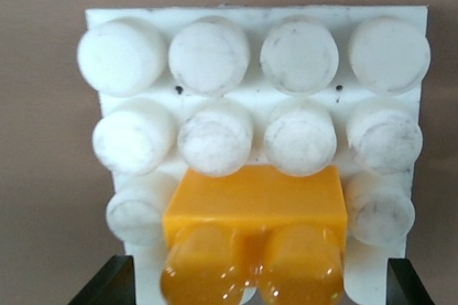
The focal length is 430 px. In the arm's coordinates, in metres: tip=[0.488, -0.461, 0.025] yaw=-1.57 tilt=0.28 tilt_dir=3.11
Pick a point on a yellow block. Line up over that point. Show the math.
Yellow block: pixel (255, 247)
Where the gripper would land: (267, 211)
Error right in the image ≈ -0.001 m
Error up in the image ≈ 0.023 m (measured parallel to the ground, though from here the point appears below the landing spot)
Image right, in the arm's axes = (cos(yaw), sin(yaw)) = (cos(-1.57), sin(-1.57)) = (0.001, -1.000)
Image up, in the arm's axes = (-sin(yaw), cos(yaw)) = (1.000, 0.001)
Move = error right * image right + error up * image up = -0.001 * (0.001, -1.000) + 0.023 * (1.000, 0.001) = (0.023, 0.001) m
Goal = tip + move = (0.488, -0.461) + (0.023, 0.001) = (0.511, -0.460) m
Distance to move = sqrt(0.023^2 + 0.001^2) = 0.023 m
Lined up already (within 0.02 m)? 0.023 >= 0.02, so no
